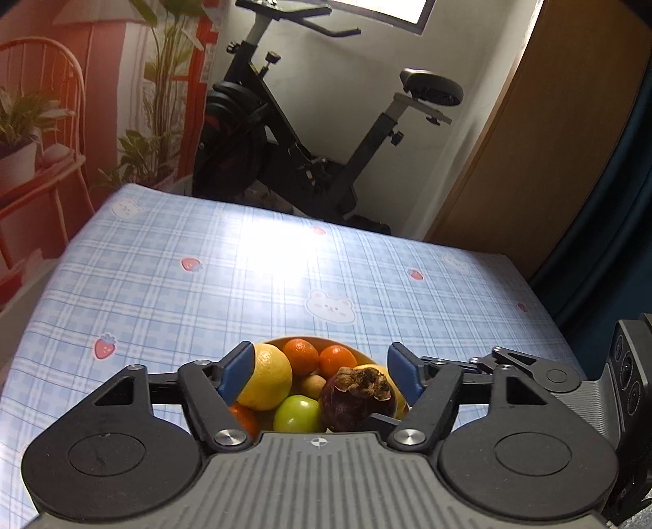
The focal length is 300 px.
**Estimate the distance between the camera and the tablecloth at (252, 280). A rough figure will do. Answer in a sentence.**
From the lens, the tablecloth at (252, 280) is about 36 cm away.

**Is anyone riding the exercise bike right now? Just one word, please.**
No

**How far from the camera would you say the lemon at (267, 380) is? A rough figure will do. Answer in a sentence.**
The camera sees the lemon at (267, 380) at a depth of 21 cm.

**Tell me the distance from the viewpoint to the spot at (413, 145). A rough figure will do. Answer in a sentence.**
The camera sees the spot at (413, 145) at a depth of 113 cm.

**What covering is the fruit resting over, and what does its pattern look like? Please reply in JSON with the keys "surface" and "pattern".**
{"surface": "table covered with a cloth", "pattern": "light blue and white checks with small strawberries"}

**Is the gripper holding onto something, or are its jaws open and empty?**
open and empty

